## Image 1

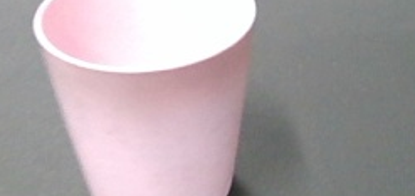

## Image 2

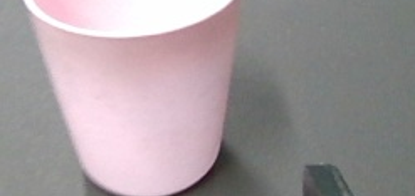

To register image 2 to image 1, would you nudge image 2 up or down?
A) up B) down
B
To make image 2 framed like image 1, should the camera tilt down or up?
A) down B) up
B
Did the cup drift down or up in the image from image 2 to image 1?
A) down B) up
A
